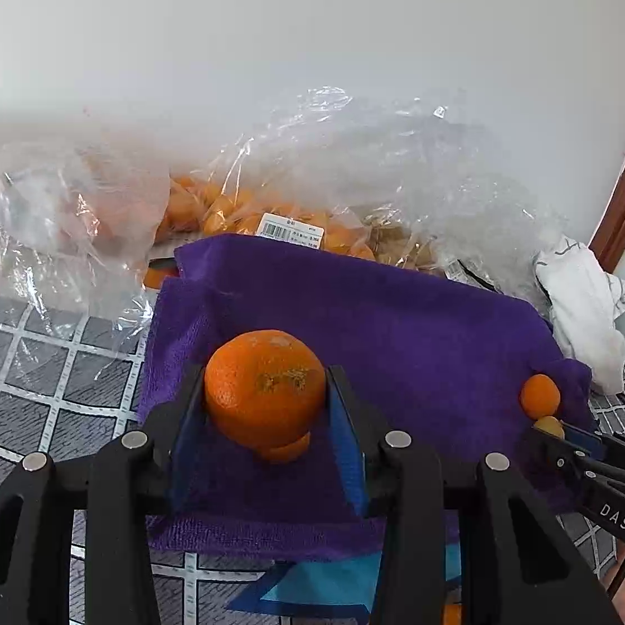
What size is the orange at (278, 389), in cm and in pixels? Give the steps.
Real size ≈ 3.9 cm
Edge pixels: (204, 394), (325, 386)
Size in the image = √((325 - 204)² + (394 - 386)²) = 121 px
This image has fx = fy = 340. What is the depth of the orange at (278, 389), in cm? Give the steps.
Distance from the camera = focal length · real size / size in the image = 340 · 3.9 / 121 = 11.0 cm
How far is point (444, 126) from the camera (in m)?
0.331
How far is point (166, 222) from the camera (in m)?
0.303
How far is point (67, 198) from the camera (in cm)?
21.7
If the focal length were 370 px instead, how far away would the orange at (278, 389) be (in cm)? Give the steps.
Distance from the camera = focal length · real size / size in the image = 370 · 3.9 / 121 = 11.9 cm
